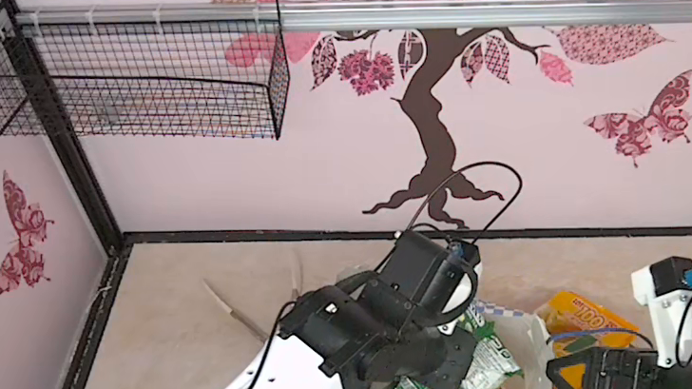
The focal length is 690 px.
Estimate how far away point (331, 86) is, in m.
1.059
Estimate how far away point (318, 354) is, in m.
0.508
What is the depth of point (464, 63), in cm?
104.0
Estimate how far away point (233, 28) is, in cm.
92.9
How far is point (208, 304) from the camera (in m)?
1.129
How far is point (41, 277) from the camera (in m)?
1.057
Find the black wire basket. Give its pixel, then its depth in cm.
(115, 82), 124.1 cm
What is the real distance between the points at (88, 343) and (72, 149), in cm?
32.0
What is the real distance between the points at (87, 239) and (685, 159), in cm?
105.3
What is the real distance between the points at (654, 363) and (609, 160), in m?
0.685
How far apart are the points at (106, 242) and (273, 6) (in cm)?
57.0
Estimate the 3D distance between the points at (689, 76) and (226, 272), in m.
0.816
